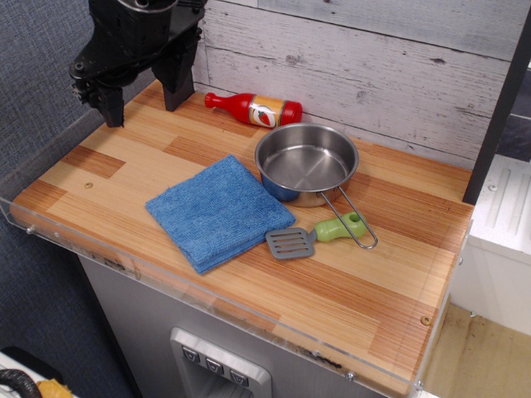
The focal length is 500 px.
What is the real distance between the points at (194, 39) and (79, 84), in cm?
8.6
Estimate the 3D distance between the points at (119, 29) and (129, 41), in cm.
1.0
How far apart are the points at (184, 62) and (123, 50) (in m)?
0.053
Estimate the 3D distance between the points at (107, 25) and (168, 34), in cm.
3.7
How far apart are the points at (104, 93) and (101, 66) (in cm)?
1.7
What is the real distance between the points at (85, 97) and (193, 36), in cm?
8.7
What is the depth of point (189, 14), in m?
0.340
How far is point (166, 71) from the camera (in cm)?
38.6
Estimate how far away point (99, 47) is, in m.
0.313
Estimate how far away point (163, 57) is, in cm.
35.2
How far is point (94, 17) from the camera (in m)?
0.320
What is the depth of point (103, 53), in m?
0.312
